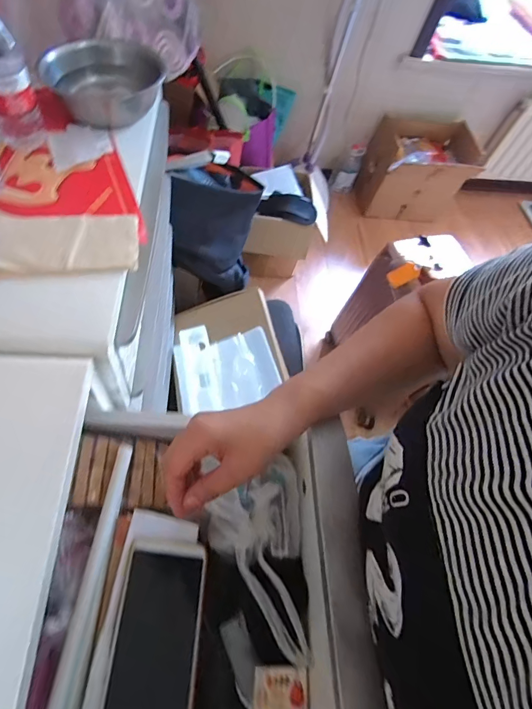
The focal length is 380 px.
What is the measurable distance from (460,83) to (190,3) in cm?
133.9

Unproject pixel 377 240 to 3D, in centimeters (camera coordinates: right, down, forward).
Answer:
(54.3, -60.9, 194.4)

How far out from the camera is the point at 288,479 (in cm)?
45.8

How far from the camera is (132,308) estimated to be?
0.485 metres

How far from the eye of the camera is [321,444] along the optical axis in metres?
0.460

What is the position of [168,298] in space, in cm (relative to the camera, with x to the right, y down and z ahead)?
(-29.7, -17.6, 107.7)

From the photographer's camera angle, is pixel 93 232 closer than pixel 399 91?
Yes

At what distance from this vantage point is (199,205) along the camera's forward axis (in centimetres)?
102.9

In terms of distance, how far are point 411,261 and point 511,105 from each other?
1.242m

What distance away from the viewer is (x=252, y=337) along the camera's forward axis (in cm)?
116.8

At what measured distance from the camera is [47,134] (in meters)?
0.515

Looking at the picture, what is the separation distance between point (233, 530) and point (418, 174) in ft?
5.817

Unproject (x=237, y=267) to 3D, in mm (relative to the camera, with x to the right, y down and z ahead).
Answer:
(-106, -308, 1245)

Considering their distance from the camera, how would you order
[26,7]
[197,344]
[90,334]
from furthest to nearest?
[197,344] > [26,7] > [90,334]

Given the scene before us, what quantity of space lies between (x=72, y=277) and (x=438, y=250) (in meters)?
1.013

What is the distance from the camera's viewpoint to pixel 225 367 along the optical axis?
44.76 inches

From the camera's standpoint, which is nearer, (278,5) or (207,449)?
(207,449)

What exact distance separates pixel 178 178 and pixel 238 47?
3.115 ft

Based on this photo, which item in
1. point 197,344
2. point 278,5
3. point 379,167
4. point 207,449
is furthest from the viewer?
point 379,167

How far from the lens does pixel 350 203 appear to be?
1.933 metres

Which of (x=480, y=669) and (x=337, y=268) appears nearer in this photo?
(x=480, y=669)

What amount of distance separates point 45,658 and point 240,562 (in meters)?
0.184

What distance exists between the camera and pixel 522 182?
215.2cm
